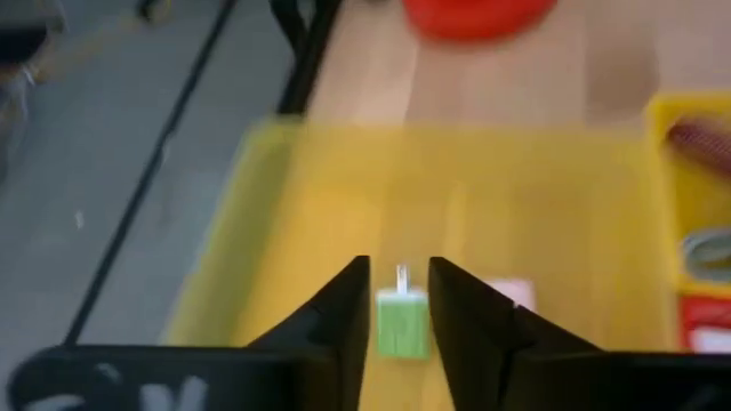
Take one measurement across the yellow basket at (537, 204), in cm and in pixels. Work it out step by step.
True size ~ 24.8 cm
Edges: (210, 234), (669, 238)
Size in pixels = sqrt((669 - 210)**2 + (238 - 234)**2) = 459 px
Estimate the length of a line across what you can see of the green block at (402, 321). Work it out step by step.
True size ~ 3.5 cm
Edges: (402, 294), (403, 357)
Size in pixels = sqrt((403 - 402)**2 + (357 - 294)**2) = 63 px
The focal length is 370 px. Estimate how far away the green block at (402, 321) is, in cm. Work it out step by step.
Depth = focal length * true size / size in pixels = 370 * 3.5 / 63 = 20.6 cm
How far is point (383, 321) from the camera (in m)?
0.21
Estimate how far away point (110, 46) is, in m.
2.16
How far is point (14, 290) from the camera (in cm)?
152.0
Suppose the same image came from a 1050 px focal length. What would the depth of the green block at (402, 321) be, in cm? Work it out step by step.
Depth = focal length * true size / size in pixels = 1050 * 3.5 / 63 = 58.3 cm
